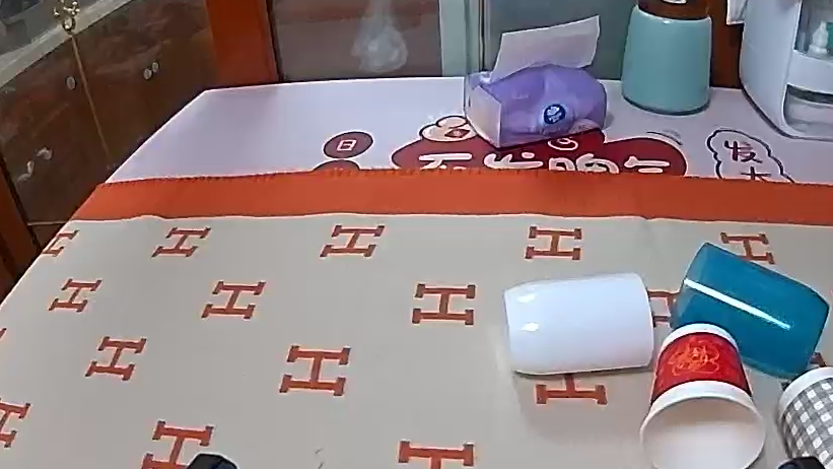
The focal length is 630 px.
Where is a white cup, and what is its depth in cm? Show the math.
Location: (579, 324)
Edge pixels: (506, 332), (654, 319)
Apparent size = √((654 − 506)² + (332 − 319)²) = 149 px
Physical size ≈ 9.3 cm
Depth = focal length × physical size ÷ apparent size = 630 × 9.3 ÷ 149 = 39.3 cm
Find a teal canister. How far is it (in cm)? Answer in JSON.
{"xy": [666, 55], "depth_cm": 68.4}
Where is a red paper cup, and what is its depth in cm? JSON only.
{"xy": [701, 415], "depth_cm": 32.9}
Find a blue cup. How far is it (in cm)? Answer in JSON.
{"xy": [752, 309], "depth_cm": 39.1}
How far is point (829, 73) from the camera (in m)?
0.62
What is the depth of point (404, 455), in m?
0.37
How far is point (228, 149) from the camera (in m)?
0.67
